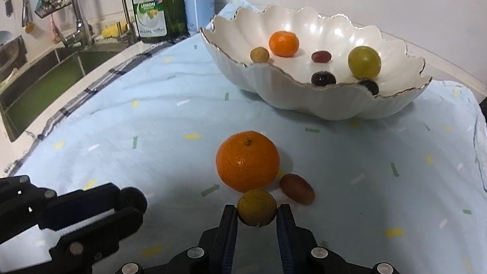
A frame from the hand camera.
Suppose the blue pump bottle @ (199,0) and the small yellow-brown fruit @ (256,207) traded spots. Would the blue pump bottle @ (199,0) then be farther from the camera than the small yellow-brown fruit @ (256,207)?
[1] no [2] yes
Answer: 1
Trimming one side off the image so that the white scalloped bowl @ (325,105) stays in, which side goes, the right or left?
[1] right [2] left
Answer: 2
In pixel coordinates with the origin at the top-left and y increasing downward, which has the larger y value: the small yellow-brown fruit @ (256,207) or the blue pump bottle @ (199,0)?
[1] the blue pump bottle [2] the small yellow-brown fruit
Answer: 2
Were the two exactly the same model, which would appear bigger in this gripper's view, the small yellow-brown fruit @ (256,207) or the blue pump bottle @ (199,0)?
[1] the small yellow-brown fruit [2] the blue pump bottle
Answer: 1
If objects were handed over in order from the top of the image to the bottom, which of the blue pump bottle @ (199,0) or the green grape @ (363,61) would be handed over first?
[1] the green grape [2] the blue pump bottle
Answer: 2
